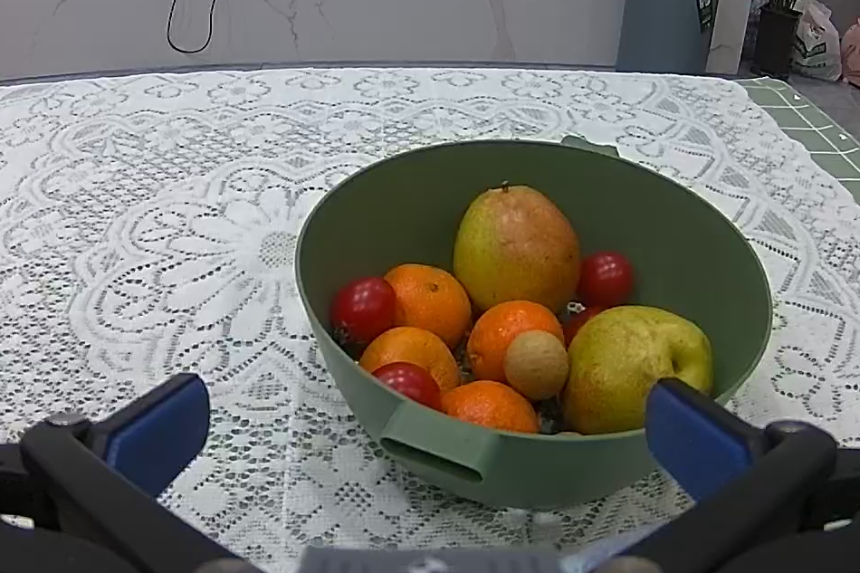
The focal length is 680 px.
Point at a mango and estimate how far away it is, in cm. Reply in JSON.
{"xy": [515, 250], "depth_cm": 31.8}
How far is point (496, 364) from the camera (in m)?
0.284
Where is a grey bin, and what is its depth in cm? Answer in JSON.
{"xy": [672, 10], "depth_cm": 158.2}
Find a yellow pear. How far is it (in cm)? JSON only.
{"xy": [631, 367], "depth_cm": 24.8}
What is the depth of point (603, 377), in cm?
25.2
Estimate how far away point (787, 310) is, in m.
0.369
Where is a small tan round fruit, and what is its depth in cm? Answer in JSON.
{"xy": [536, 365], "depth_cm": 26.5}
